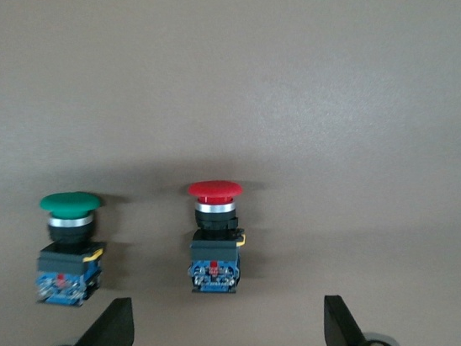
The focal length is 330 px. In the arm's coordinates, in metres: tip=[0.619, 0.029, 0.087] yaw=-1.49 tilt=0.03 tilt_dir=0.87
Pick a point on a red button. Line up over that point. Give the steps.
Red button: at (215, 237)
Going straight down, the gripper lands at: (236, 258)
Gap right in the picture ≈ -0.014 m
Gap up in the picture ≈ 0.014 m
Picture right, in the arm's axes = (cos(yaw), sin(yaw)) = (cos(-1.49), sin(-1.49)) = (0.081, -0.997)
Picture up, in the arm's axes = (-sin(yaw), cos(yaw)) = (0.997, 0.081)
Move = gap right · picture right + gap up · picture up = -0.014 · (0.081, -0.997) + 0.014 · (0.997, 0.081) = (0.013, 0.015) m
Target = tip + move = (0.619, 0.029) + (0.013, 0.015) = (0.632, 0.044) m
Distance to move = √(0.013² + 0.015²) = 0.01985 m
Lined up before the move (within 0.02 m)? 0.01985 < 0.02, so yes
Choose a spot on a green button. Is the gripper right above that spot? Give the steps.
Green button: at (66, 250)
Going straight down, the gripper lands at: (236, 258)
Gap right in the picture ≈ -0.123 m
Gap up in the picture ≈ 0.006 m
Picture right, in the arm's axes = (cos(yaw), sin(yaw)) = (cos(-1.49), sin(-1.49)) = (0.081, -0.997)
Picture up, in the arm's axes = (-sin(yaw), cos(yaw)) = (0.997, 0.081)
Move = gap right · picture right + gap up · picture up = -0.123 · (0.081, -0.997) + 0.006 · (0.997, 0.081) = (-0.004, 0.123) m
Target = tip + move = (0.619, 0.029) + (-0.004, 0.123) = (0.615, 0.152) m
Distance to move = √((-0.004)² + 0.123²) = 0.123 m
Lined up (within 0.02 m)? 0.123 ≥ 0.02, so no
